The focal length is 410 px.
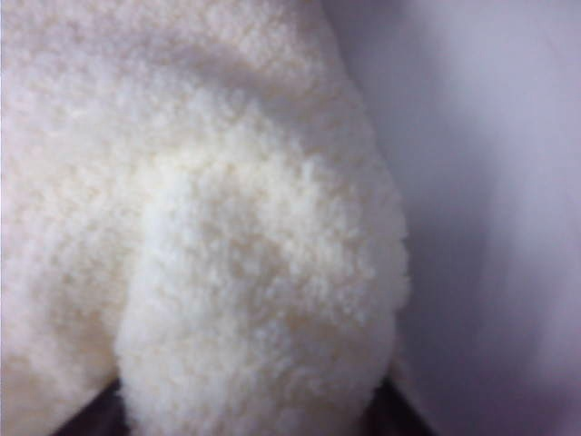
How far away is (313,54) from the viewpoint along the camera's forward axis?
0.343ft

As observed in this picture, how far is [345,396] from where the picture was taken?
80 mm

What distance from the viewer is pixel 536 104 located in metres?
0.109

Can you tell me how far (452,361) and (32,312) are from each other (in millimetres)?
106

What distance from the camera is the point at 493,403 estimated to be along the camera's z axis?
0.106 m

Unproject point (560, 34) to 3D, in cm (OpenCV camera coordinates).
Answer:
(7.0, -4.8, 10.8)

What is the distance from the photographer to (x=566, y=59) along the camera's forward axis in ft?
0.353

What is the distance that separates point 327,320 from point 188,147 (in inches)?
1.87

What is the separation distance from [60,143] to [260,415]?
0.073 meters

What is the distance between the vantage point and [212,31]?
101 mm

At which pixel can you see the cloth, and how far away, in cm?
(254,272), 8.2 cm

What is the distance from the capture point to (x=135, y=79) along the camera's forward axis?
0.091 m

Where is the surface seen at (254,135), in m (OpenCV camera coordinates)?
(-0.009, -0.018, 0.090)

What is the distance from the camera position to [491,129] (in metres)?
0.111

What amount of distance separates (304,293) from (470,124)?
0.067 meters
